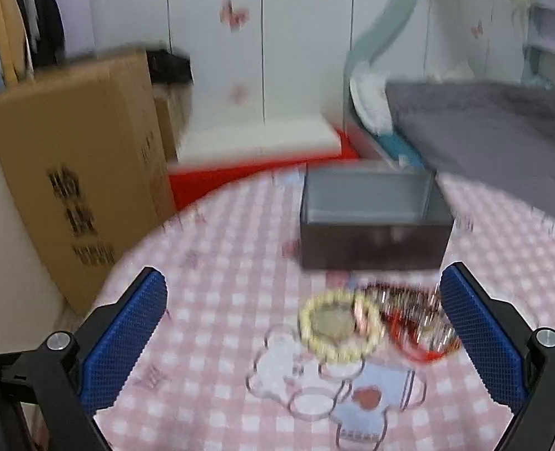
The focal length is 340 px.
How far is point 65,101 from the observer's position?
0.667 m

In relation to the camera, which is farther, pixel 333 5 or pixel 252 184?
pixel 333 5

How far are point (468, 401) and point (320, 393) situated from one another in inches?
4.47

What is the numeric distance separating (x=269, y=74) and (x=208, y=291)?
128.0 centimetres

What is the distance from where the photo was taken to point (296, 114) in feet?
4.978

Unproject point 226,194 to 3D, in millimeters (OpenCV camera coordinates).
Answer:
(-68, -41, 454)

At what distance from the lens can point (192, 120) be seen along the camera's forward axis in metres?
1.459

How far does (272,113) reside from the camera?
1498 millimetres

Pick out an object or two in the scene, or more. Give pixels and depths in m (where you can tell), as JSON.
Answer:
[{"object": "pale beaded bracelet", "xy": [339, 325]}, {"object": "dark open box", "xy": [374, 226], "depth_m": 0.292}]

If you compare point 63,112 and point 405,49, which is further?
point 405,49

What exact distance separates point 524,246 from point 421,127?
86.8cm

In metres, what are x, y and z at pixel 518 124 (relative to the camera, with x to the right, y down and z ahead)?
(0.933, -0.360, 1.053)

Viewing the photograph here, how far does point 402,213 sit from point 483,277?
0.412 ft

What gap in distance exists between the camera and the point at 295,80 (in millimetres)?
1416

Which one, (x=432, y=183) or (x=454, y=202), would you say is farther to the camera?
(x=454, y=202)

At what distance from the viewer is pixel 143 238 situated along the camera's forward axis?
0.939 meters

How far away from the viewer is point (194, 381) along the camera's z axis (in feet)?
0.807

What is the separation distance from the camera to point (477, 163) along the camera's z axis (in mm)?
883
